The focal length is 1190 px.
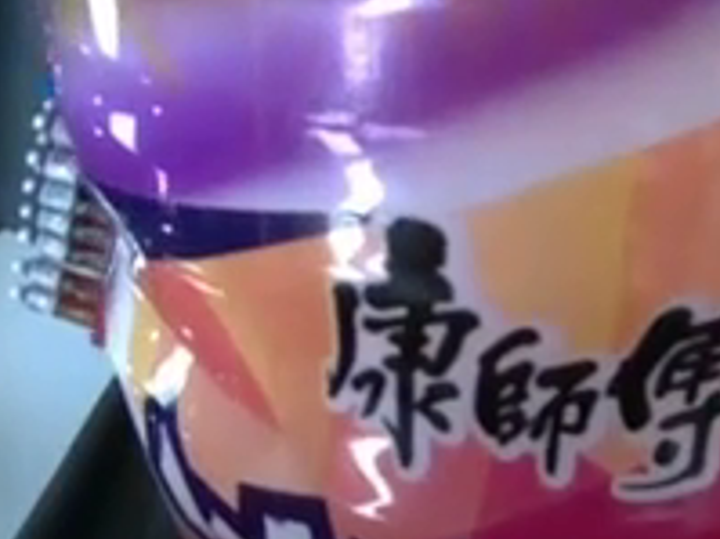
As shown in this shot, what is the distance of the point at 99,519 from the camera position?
0.09 m

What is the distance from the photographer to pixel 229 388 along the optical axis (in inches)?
2.81

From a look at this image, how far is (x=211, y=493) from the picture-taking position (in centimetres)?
7.7

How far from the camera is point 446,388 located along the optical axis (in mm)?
65

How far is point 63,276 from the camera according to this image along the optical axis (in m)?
2.20

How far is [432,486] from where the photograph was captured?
6.8 cm

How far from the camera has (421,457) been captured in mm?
67

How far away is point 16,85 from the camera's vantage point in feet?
7.08
